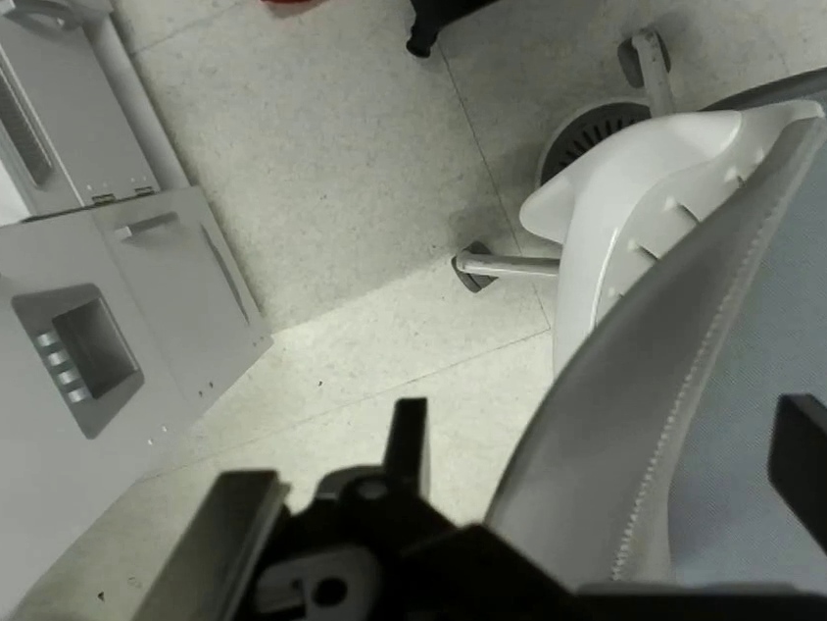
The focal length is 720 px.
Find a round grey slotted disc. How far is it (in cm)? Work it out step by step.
Location: (600, 121)
Opposite edges: (541, 161), (635, 102)
Size in the image = √((635 − 541)² + (161 − 102)²) = 111 px
Real size ≈ 15.6 cm
Depth = focal length × real size ÷ size in the image = 720 × 15.6 ÷ 111 = 101.2 cm
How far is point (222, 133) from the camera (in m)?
1.072
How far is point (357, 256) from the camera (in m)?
1.119
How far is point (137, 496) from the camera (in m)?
1.253
